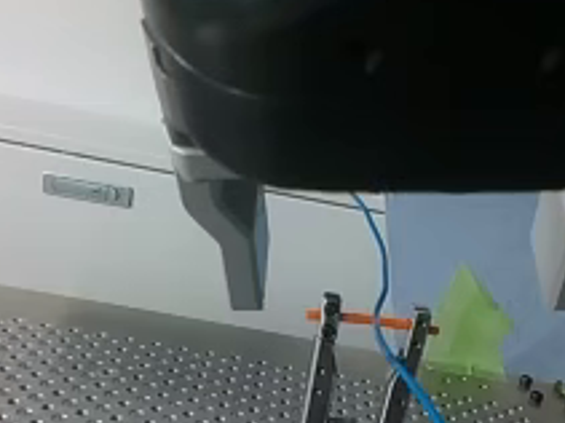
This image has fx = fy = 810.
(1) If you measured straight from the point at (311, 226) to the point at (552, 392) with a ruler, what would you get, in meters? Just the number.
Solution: 0.526
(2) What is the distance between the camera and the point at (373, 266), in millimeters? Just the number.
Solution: 1138
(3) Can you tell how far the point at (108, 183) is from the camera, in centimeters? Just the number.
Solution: 112.3
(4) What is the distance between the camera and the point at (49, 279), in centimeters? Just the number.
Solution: 115.2
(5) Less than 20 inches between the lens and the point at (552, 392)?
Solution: No.
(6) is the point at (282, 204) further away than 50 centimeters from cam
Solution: Yes.
